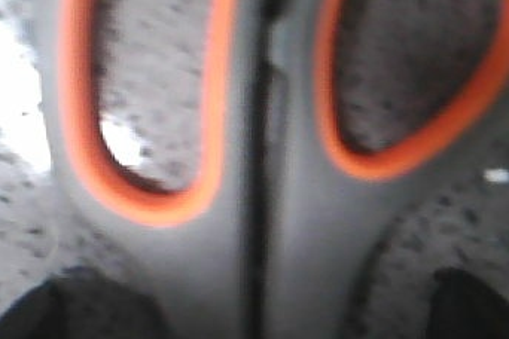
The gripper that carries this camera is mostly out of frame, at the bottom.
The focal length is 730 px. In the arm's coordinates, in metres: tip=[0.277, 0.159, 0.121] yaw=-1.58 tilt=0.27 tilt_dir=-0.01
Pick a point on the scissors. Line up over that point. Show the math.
Scissors: pixel (279, 137)
Spot straight below the gripper: (258, 332)
Gap right in the image ≈ 0.004 m
Gap up in the image ≈ 0.031 m
Image right, in the arm's axes = (cos(yaw), sin(yaw)) = (cos(-1.58), sin(-1.58)) = (-0.009, -1.000)
Image up, in the arm's axes = (-sin(yaw), cos(yaw)) = (1.000, -0.009)
Move = gap right * image right + gap up * image up = 0.004 * (-0.009, -1.000) + 0.031 * (1.000, -0.009) = (0.031, -0.004) m
New position = tip + move = (0.277, 0.159) + (0.031, -0.004) = (0.308, 0.155) m
Distance to move = sqrt(0.031^2 + (-0.004)^2) = 0.031 m
Already lined up (within 0.02 m)? 0.031 >= 0.02, so no
